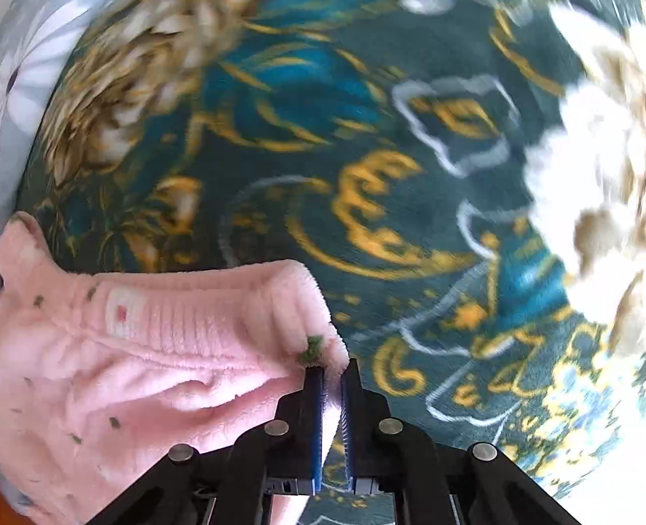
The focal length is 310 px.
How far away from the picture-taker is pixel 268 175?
143mm

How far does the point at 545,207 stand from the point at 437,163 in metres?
0.06

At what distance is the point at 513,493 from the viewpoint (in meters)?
0.04

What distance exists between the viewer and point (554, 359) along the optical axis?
11.8cm

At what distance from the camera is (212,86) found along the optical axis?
151 millimetres

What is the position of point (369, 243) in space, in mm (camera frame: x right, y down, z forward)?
(20, -8, 134)

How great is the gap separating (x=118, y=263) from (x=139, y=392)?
90 mm

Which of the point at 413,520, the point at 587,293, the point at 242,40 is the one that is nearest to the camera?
the point at 413,520

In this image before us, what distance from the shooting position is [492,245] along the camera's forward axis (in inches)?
4.86

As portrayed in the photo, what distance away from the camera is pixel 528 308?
12.0cm

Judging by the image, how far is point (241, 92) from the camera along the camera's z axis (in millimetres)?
147

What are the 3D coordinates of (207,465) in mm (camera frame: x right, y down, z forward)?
(-29, 49, 59)

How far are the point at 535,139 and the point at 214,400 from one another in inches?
7.65

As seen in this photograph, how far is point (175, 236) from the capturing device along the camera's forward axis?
0.16m

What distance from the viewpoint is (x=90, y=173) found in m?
0.18

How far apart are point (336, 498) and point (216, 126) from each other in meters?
0.23

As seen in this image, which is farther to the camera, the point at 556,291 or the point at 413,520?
the point at 556,291

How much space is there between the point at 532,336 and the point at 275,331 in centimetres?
12.0

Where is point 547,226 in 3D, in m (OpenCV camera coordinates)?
(0.106, -0.020, 0.117)

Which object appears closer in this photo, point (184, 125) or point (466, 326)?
point (466, 326)

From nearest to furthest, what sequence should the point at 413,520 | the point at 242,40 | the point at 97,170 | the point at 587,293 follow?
1. the point at 413,520
2. the point at 587,293
3. the point at 242,40
4. the point at 97,170

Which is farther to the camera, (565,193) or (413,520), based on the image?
(565,193)

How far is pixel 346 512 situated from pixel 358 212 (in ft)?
0.59
